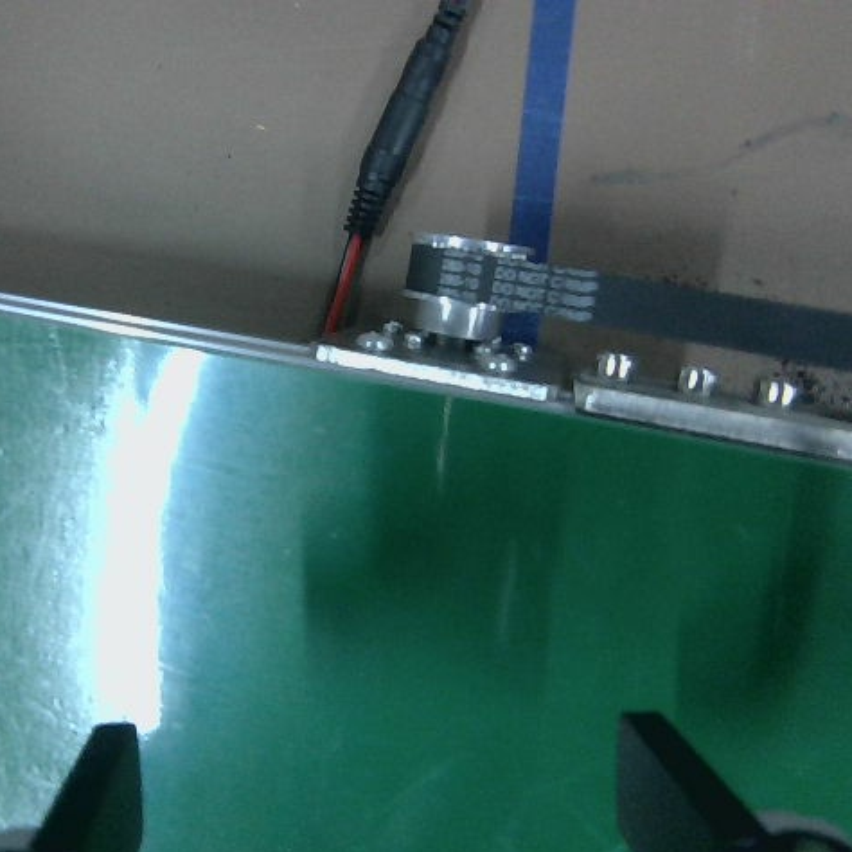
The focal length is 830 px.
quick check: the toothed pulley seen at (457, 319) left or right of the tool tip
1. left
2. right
2

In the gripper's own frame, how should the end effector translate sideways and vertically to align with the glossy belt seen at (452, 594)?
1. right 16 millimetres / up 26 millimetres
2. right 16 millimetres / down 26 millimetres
1

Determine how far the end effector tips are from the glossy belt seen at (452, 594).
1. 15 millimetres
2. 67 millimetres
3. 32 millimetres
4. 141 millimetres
3

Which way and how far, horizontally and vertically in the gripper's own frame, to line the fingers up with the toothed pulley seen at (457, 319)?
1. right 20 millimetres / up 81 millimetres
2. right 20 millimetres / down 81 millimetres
1

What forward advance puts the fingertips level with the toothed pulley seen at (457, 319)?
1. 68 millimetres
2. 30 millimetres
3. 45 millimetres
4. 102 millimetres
2

